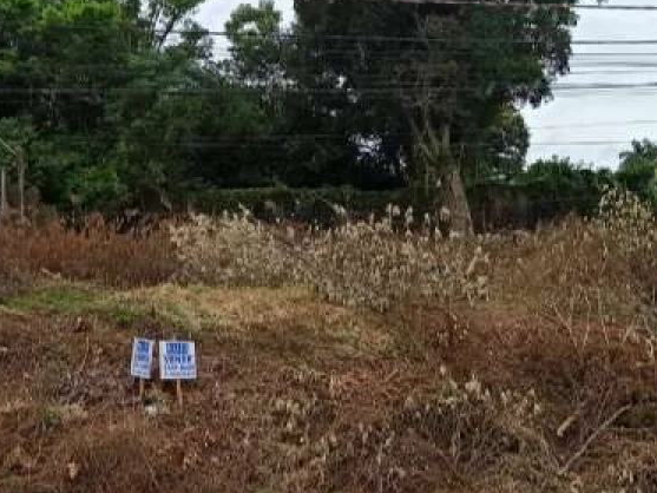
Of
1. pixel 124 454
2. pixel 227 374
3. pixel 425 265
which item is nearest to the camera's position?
pixel 124 454

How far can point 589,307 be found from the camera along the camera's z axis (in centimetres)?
1171

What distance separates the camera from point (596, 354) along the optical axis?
9.90m

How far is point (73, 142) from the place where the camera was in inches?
1411

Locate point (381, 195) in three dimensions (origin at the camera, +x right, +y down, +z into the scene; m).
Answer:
(1.67, -1.62, 32.14)

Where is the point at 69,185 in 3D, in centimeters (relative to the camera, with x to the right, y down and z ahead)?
(-872, -204, 3448)

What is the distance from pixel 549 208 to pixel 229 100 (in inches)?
433

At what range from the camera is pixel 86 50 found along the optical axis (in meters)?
35.8

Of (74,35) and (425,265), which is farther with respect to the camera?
(74,35)

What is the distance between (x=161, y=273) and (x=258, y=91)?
21.6 meters

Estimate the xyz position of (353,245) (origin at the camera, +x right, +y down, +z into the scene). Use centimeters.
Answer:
(32, -1, 1304)

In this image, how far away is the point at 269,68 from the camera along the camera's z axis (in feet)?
112

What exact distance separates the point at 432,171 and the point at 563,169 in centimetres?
432

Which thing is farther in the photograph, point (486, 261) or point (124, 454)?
point (486, 261)

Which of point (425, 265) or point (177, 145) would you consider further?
point (177, 145)

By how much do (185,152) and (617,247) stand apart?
22462mm

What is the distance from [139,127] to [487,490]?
2634cm

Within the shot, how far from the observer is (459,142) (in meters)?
32.2

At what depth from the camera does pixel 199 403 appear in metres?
9.81

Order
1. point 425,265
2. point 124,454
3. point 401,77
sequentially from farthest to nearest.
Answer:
point 401,77 > point 425,265 > point 124,454

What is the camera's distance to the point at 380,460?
884cm

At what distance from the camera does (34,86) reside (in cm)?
3671

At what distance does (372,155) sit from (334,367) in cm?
2472
